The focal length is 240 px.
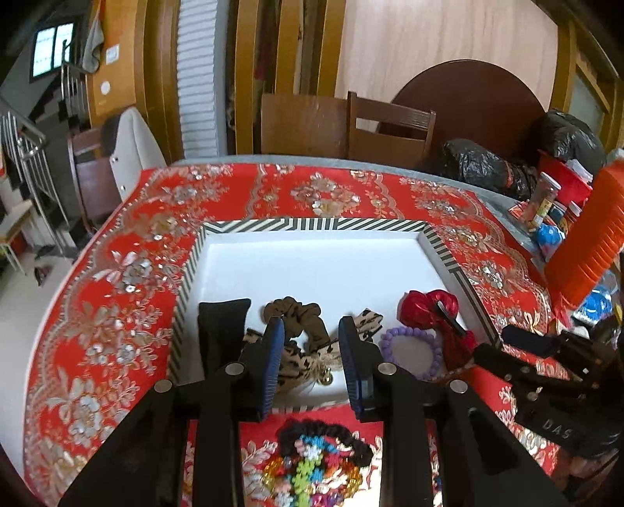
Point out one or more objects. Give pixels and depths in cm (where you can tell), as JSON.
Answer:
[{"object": "red bow clip", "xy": [433, 307], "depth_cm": 24.7}, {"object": "brown scrunchie", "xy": [296, 312], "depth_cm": 22.7}, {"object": "leopard-print bow", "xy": [300, 358], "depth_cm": 19.0}, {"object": "black scrunchie", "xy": [323, 433], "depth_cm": 15.9}, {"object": "purple bead bracelet", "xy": [410, 351]}, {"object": "orange-red box", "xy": [585, 242]}]

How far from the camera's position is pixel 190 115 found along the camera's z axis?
0.83m

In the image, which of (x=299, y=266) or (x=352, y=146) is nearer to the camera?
(x=299, y=266)

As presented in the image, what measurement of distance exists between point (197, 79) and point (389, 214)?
98.8 cm

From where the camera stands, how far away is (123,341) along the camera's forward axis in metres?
0.20

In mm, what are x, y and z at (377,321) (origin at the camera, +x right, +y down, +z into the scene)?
(62, 56, 216)

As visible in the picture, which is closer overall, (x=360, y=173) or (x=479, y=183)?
(x=360, y=173)

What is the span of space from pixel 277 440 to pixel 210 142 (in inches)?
45.29

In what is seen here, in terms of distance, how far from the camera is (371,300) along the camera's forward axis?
0.27 metres

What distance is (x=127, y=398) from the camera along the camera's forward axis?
153 mm

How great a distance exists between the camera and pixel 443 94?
2.628 ft

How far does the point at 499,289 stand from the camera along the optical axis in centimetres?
30.2

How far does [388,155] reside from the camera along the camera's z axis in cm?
87.8

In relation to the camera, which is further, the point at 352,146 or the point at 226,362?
the point at 352,146

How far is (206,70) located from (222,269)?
3.191ft

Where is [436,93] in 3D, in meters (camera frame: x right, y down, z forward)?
(0.582, -0.791, 0.806)

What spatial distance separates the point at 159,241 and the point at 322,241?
249 millimetres

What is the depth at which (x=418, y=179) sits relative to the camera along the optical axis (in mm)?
537
